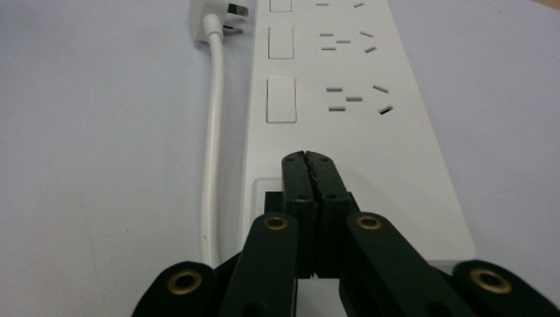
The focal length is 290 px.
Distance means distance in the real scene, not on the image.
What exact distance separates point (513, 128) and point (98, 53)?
264 millimetres

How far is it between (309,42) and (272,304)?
14.5cm

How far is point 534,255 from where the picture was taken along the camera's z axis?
0.122 metres

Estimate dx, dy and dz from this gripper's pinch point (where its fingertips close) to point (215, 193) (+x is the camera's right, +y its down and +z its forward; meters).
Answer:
(-0.037, 0.007, 0.015)

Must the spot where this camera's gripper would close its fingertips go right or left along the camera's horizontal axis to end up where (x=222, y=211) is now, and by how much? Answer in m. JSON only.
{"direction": "left", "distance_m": 0.035}

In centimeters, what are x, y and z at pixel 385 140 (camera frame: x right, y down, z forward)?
(4.6, -0.8, 12.5)

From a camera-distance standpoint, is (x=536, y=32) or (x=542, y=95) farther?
(x=536, y=32)

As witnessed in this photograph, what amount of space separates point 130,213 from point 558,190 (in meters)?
0.206

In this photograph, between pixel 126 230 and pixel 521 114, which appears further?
pixel 521 114

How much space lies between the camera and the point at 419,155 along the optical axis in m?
0.121

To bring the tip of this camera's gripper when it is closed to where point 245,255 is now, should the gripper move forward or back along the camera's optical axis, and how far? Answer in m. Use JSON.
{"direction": "back", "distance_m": 0.051}

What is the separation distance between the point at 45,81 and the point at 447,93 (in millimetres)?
253

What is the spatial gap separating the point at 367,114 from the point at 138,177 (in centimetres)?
11.7

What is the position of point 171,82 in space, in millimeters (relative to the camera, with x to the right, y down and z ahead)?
(-68, -49, 181)

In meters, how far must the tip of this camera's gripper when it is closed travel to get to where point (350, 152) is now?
0.026

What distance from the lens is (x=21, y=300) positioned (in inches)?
4.52

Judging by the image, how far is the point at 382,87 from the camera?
141 mm

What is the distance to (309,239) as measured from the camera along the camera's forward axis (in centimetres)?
7.7

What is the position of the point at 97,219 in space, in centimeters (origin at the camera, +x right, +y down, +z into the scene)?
(-8.5, 2.8, 13.3)

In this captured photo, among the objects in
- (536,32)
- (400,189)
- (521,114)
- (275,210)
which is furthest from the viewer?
(536,32)

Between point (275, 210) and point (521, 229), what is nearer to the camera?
point (275, 210)

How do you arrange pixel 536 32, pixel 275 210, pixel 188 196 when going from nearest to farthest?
pixel 275 210 < pixel 188 196 < pixel 536 32

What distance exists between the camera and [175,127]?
16.2 cm

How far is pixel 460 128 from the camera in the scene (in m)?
0.159

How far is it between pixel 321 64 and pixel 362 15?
53 millimetres

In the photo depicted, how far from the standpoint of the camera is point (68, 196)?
0.139 metres

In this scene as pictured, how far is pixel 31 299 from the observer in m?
0.115
